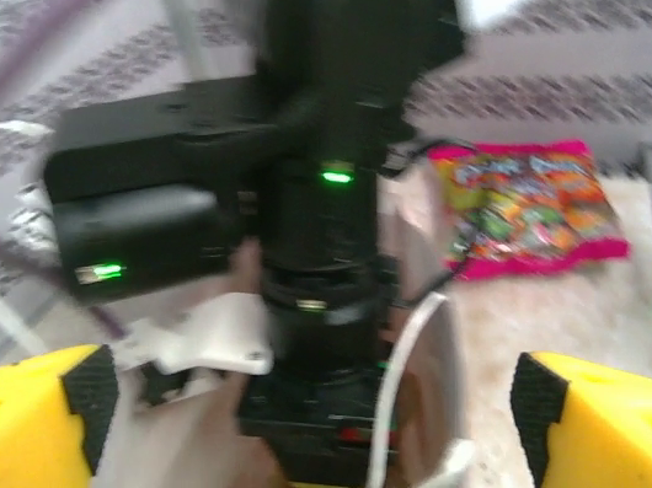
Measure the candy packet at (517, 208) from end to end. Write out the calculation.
Actual size ≈ 18.1 cm
Edge pixels: (444, 215), (607, 200)
Size in the image = √((607 - 444)² + (215 - 200)²) = 164 px
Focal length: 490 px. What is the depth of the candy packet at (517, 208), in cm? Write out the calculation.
Distance from the camera = focal length × actual size / size in the image = 490 × 18.1 / 164 = 54.1 cm
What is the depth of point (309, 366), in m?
0.208
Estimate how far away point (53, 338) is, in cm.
60.0
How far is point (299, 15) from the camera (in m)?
0.135
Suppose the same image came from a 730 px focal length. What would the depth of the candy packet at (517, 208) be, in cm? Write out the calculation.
Distance from the camera = focal length × actual size / size in the image = 730 × 18.1 / 164 = 80.6 cm
